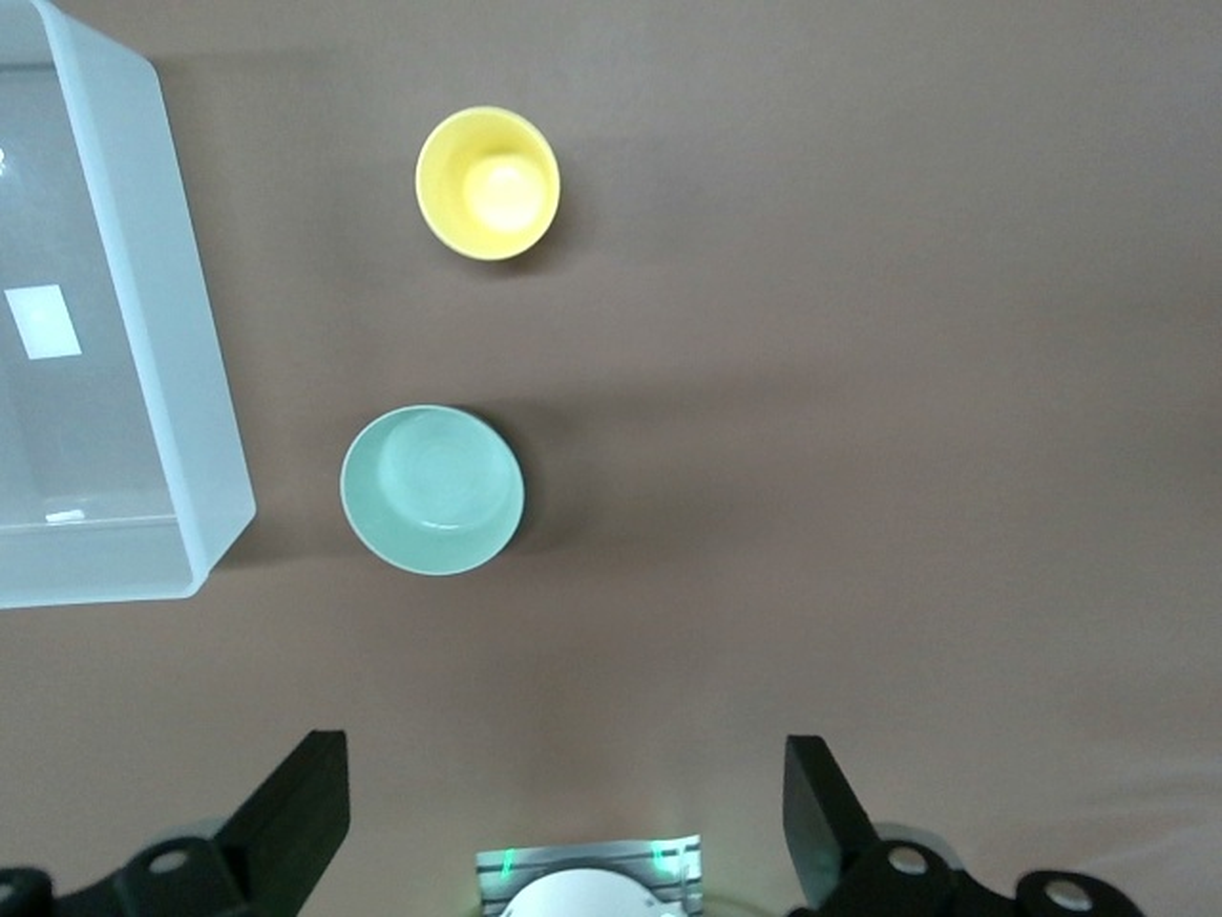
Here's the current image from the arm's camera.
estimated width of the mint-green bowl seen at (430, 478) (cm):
12
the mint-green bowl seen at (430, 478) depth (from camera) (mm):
534
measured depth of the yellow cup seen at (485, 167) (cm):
46
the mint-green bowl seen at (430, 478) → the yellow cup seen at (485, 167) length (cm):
22
